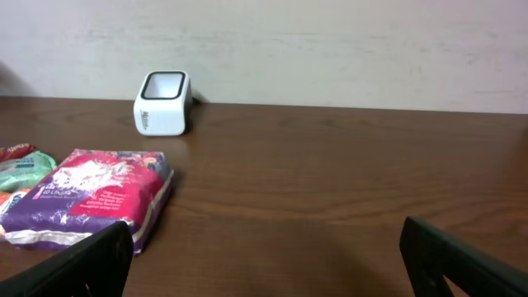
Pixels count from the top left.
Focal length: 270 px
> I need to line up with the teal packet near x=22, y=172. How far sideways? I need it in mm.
About 302 mm to the left.
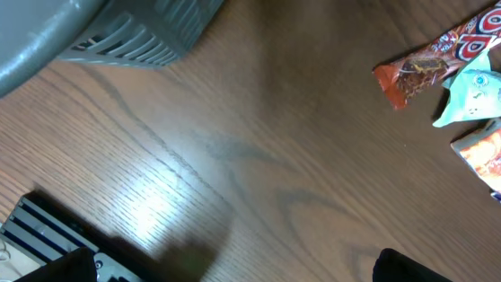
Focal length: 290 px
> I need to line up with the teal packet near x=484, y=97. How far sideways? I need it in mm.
About 246 mm to the right.
